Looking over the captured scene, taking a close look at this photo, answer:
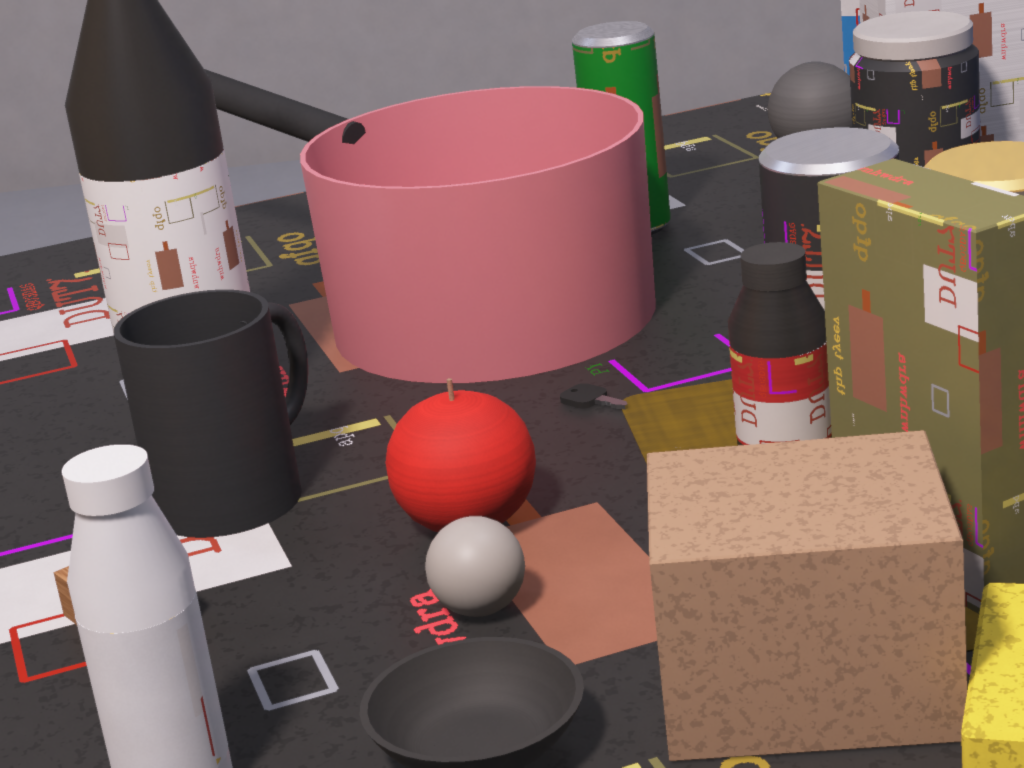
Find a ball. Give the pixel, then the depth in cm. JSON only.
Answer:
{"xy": [810, 99], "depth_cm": 132.8}

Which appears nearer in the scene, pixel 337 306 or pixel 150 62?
pixel 150 62

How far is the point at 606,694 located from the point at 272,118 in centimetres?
55.5

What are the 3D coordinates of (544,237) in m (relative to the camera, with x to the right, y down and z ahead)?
(0.018, -0.079, 1.031)

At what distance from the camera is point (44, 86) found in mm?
3953

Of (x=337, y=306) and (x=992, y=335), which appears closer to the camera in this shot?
(x=992, y=335)

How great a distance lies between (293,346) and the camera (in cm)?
97.9

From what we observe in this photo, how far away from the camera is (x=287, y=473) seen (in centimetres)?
93.4

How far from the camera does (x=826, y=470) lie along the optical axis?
2.365 ft

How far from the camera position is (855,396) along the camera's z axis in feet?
2.634

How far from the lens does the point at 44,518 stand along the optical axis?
0.963 meters

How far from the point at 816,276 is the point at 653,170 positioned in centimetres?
24.9

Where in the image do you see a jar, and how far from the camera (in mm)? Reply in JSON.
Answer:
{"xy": [917, 82], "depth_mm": 1197}

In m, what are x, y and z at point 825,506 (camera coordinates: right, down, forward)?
(0.114, 0.045, 0.695)

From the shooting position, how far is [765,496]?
70.7 cm

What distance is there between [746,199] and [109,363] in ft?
1.454

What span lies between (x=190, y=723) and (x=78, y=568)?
0.237 feet

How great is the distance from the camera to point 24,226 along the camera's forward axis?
3794 millimetres
